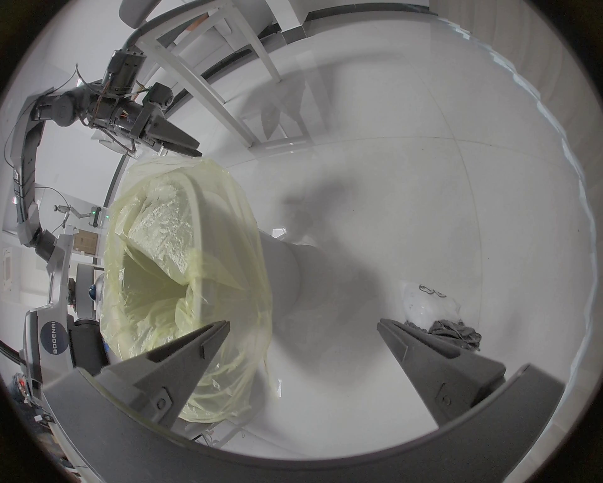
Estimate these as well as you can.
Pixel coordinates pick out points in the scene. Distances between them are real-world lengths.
> distance pixel (363, 308) and pixel (240, 150)
About 0.548 metres.
> What's the depth to pixel (318, 206)?
About 0.327 metres.
> distance camera pixel (246, 103)
About 0.534 metres.
> How far off is pixel (297, 122) from whoever took this picture?
About 0.401 metres.
> Which object lies further away from the lens, pixel (440, 176) or pixel (240, 150)?
Pixel (240, 150).
